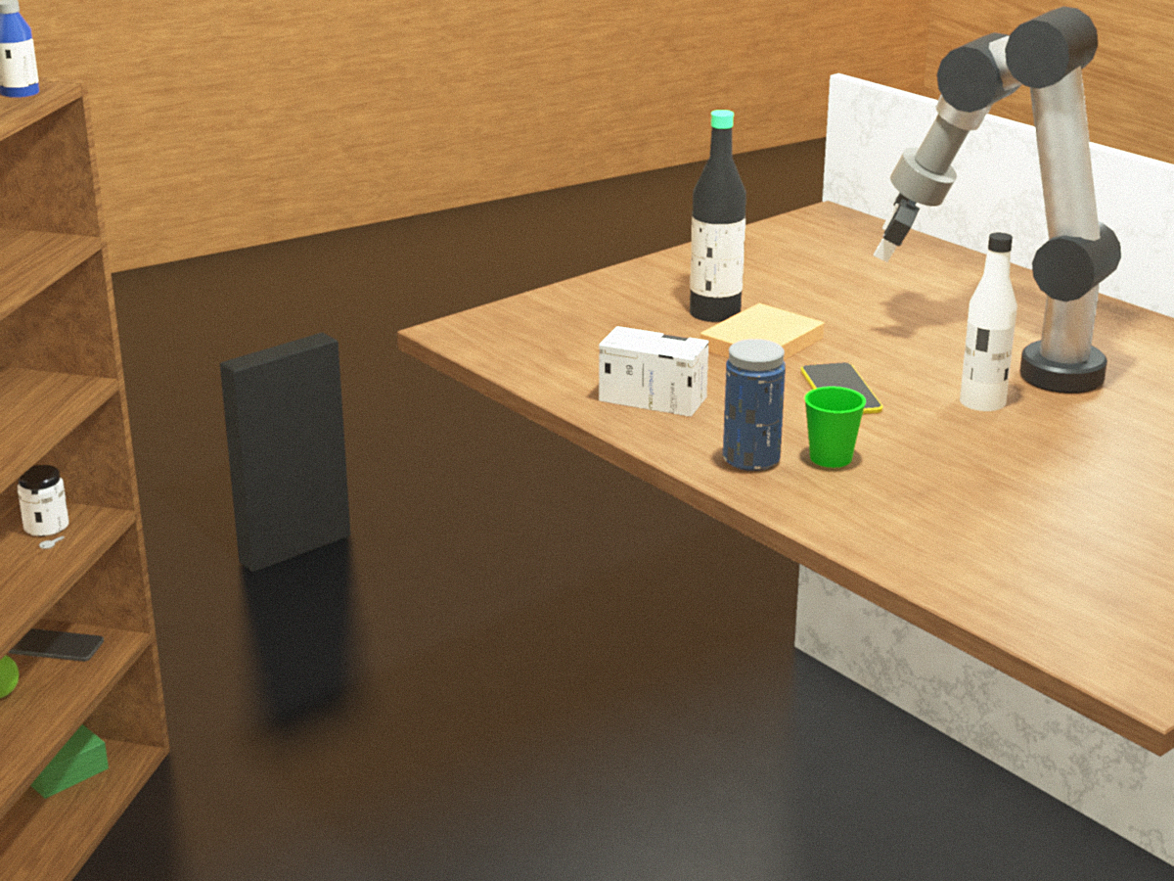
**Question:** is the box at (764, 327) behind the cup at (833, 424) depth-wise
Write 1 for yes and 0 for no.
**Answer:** 1

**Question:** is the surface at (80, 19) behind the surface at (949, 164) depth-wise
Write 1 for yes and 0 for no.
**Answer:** 1

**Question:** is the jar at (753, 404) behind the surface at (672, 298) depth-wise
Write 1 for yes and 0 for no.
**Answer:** 0

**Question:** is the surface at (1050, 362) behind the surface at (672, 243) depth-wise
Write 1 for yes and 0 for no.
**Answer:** 0

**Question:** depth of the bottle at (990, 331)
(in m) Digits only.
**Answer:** 2.31

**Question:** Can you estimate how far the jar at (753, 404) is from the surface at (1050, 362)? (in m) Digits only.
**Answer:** 0.49

